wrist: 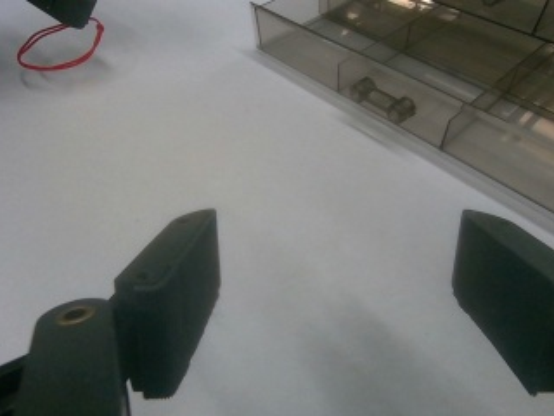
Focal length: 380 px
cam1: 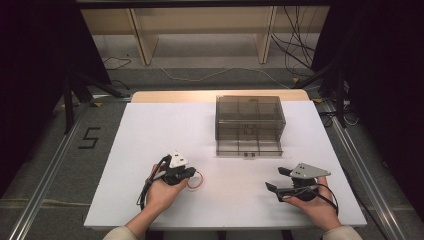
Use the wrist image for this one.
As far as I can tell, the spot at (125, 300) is 6.6 cm from the camera.
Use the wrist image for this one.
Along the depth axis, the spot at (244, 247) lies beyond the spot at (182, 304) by 8.9 cm.
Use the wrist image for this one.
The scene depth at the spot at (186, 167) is 19.6 cm.
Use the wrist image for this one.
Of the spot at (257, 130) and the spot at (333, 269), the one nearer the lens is the spot at (333, 269).
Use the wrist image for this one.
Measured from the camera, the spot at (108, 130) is 21.9 cm away.
